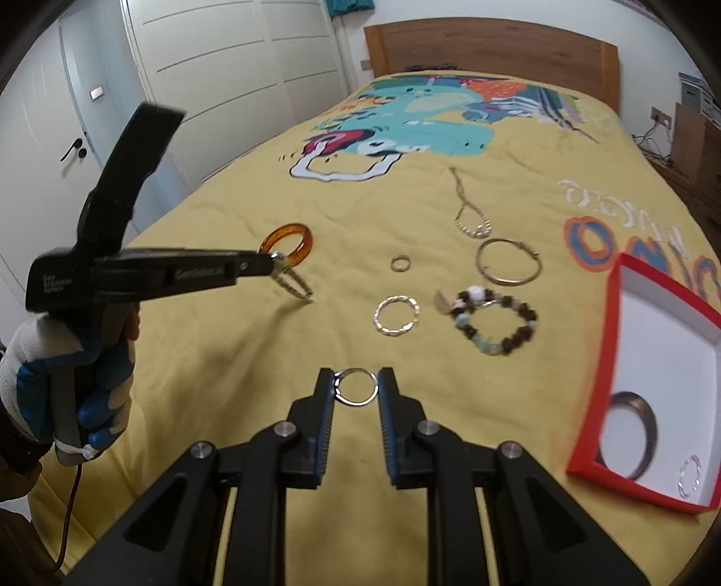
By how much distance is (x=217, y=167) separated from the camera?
1.061 meters

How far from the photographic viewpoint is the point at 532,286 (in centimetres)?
21.6

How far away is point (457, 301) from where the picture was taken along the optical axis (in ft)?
0.722

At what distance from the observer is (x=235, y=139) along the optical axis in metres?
1.074

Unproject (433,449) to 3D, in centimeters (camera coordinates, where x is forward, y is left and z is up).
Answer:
(6.9, -2.2, -4.2)

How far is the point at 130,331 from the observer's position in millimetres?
120

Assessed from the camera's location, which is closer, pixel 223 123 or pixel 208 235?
pixel 208 235

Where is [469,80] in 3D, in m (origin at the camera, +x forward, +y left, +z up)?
(0.900, -0.532, 1.043)

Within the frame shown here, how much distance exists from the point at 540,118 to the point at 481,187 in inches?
27.23

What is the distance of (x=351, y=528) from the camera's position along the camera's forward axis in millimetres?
128

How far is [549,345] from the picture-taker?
0.176 metres

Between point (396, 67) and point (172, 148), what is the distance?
1395 mm

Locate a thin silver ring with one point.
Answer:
(356,386)

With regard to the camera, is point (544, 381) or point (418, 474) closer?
point (418, 474)

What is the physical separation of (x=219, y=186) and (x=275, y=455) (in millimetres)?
748

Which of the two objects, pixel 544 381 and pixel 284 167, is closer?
pixel 544 381

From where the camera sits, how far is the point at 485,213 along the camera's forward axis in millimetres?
296

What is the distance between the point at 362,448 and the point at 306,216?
1.012ft
